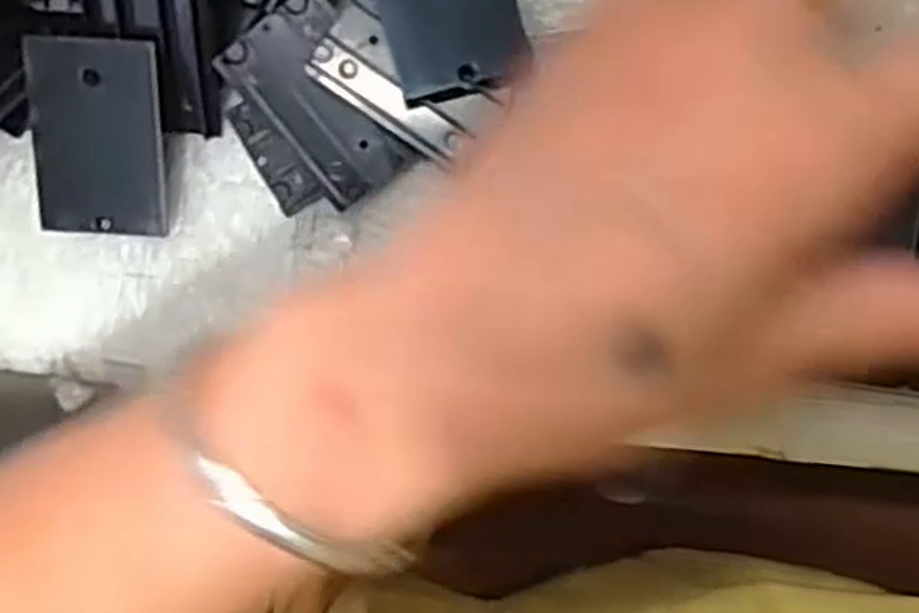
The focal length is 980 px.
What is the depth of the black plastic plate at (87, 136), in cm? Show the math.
Endpoints: (90, 36), (108, 235)
True span ≈ 5.6 cm
Apparent span = √((108 − 90)² + (235 − 36)²) = 200 px
Depth = focal length × true span / apparent span = 980 × 5.6 / 200 = 27.4 cm
